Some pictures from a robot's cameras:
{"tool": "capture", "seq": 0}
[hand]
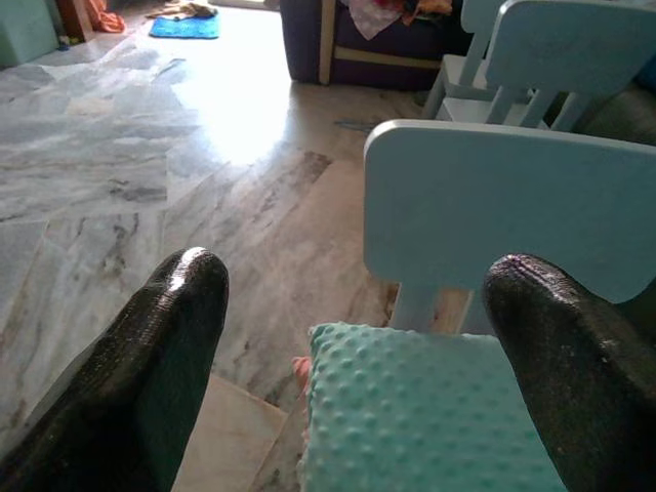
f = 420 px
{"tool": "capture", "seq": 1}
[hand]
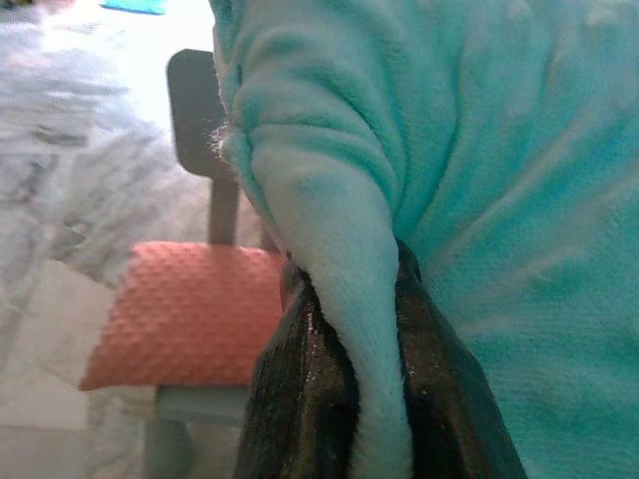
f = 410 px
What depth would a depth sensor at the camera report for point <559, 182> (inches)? around 4.1 inches
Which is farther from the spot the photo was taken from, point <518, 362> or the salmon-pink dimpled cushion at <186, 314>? the salmon-pink dimpled cushion at <186, 314>
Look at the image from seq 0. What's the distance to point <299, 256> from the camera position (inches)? around 47.3 inches
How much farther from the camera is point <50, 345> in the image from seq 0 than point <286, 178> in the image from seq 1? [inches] 33.9 inches
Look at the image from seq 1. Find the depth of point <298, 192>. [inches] around 2.9 inches
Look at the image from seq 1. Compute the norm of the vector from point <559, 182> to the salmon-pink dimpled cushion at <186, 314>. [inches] around 21.2 inches
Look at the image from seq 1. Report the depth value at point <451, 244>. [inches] around 4.0 inches
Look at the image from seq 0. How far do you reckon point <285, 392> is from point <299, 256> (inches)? around 15.9 inches
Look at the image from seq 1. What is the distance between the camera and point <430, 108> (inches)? around 4.2 inches
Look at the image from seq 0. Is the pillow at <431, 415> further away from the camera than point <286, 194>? nope
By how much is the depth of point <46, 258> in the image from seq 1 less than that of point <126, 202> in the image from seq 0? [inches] 9.6 inches
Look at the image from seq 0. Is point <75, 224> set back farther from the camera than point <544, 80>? yep
